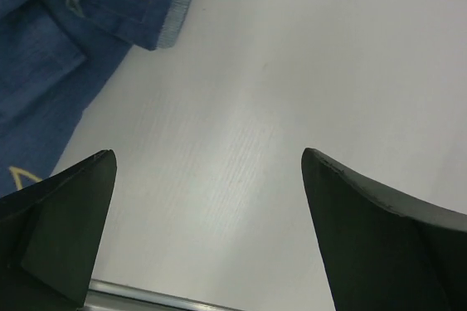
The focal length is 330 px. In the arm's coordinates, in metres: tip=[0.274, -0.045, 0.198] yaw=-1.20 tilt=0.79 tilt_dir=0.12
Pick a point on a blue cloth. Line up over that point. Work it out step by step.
Blue cloth: pixel (11, 41)
Going straight down, the gripper lands at: (166, 114)
Gap right in the image: about -0.134 m
Gap up in the image: about 0.070 m
Image right, in the arm's axes = (cos(yaw), sin(yaw)) = (cos(-1.20), sin(-1.20)) = (0.362, -0.932)
Image up, in the arm's axes = (-sin(yaw), cos(yaw)) = (0.932, 0.362)
Move = gap right * image right + gap up * image up = -0.134 * (0.362, -0.932) + 0.070 * (0.932, 0.362) = (0.017, 0.150) m
Target = tip + move = (0.274, -0.045) + (0.017, 0.150) = (0.291, 0.105) m
Length of the move = sqrt(0.017^2 + 0.150^2) = 0.151 m
Lined up before moving (within 0.02 m)? 0.151 >= 0.02, so no
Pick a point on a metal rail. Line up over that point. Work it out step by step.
Metal rail: pixel (152, 298)
Going straight down, the gripper lands at: (166, 114)
Gap right in the image: about -0.019 m
Gap up in the image: about -0.204 m
Image right, in the arm's axes = (cos(yaw), sin(yaw)) = (cos(-1.20), sin(-1.20)) = (0.362, -0.932)
Image up, in the arm's axes = (-sin(yaw), cos(yaw)) = (0.932, 0.362)
Move = gap right * image right + gap up * image up = -0.019 * (0.362, -0.932) + (-0.204) * (0.932, 0.362) = (-0.197, -0.056) m
Target = tip + move = (0.274, -0.045) + (-0.197, -0.056) = (0.077, -0.101) m
Length of the move = sqrt((-0.197)^2 + (-0.056)^2) = 0.205 m
Lined up before moving (within 0.02 m)? 0.205 >= 0.02, so no
